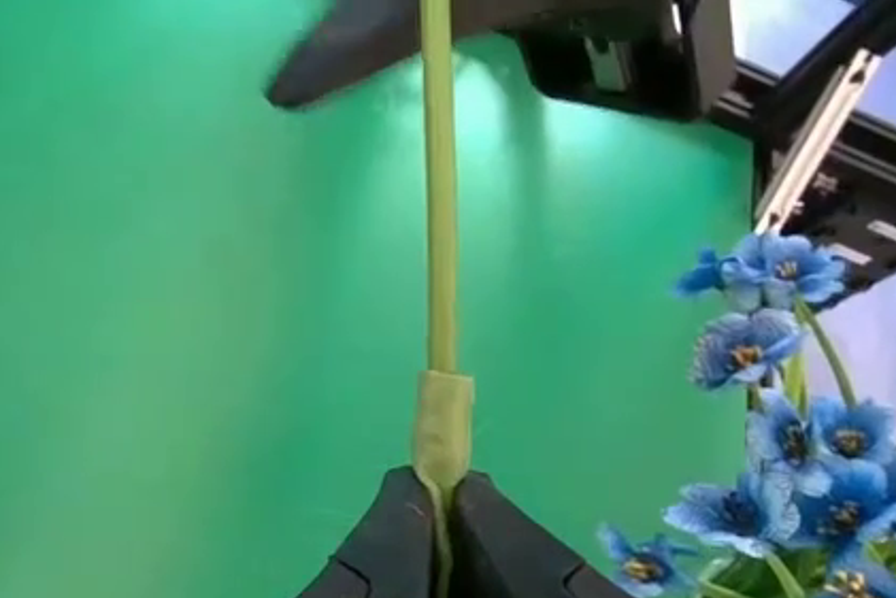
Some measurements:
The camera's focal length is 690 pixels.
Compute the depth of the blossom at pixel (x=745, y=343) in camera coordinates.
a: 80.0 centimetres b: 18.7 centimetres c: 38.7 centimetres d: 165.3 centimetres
b: 18.7 centimetres
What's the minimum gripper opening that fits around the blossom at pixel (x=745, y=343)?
2.6 centimetres.
